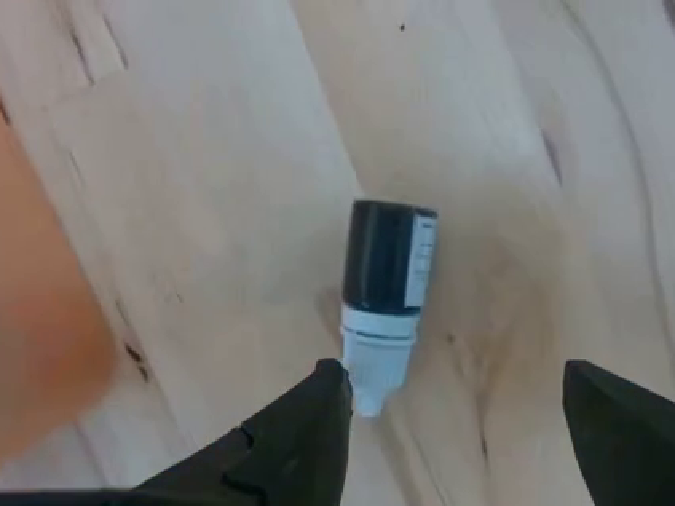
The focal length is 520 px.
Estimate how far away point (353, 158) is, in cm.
12.7
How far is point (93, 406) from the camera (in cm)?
13.9
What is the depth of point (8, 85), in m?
0.134
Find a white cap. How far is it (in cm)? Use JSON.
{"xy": [380, 336], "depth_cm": 11.3}
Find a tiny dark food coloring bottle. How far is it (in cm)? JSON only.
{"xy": [391, 241], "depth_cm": 11.1}
